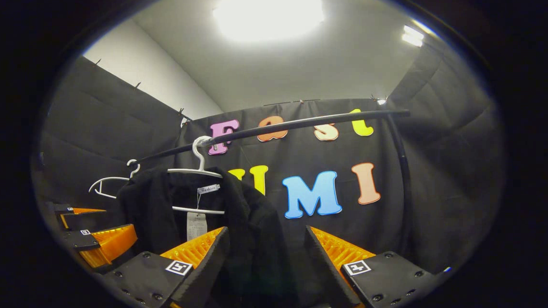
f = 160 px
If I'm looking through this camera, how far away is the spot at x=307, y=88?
approximately 2281 millimeters
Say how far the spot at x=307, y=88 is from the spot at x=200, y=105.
approximately 1728 millimeters
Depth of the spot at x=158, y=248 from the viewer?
approximately 177 millimeters
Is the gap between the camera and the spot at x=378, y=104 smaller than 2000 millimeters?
yes
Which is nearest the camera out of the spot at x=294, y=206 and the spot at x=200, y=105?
the spot at x=294, y=206
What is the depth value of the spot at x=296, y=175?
approximately 929 millimeters
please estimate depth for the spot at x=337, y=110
approximately 1119 millimeters
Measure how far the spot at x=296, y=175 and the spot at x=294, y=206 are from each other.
approximately 210 millimeters
